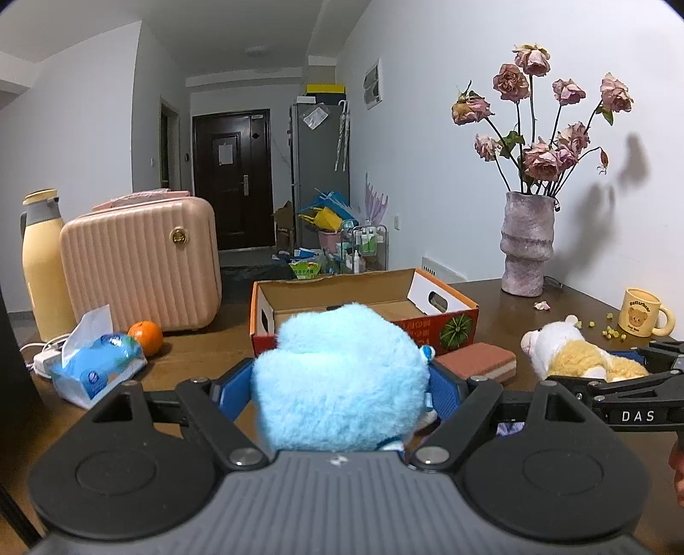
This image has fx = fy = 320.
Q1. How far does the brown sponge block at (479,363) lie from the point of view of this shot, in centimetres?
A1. I'd say 35.3 cm.

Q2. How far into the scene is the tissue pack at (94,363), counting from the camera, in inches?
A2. That's 12.6 in.

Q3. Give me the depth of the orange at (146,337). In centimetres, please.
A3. About 43.2 cm from the camera.

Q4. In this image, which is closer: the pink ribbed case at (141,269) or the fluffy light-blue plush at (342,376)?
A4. the fluffy light-blue plush

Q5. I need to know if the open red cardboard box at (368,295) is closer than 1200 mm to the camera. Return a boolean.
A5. true

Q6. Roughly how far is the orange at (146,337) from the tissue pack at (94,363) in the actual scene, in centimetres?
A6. About 11.6 cm.

